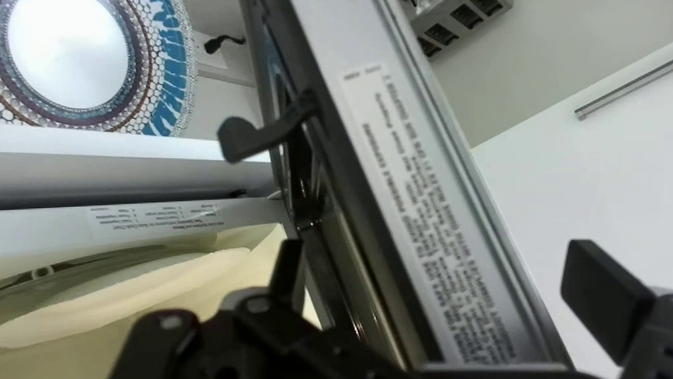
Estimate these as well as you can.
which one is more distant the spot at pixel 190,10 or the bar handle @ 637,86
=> The spot at pixel 190,10.
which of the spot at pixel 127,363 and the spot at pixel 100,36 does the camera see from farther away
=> The spot at pixel 100,36.
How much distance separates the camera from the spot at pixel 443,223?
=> 13.1cm.
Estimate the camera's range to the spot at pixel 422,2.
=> 93.3cm.
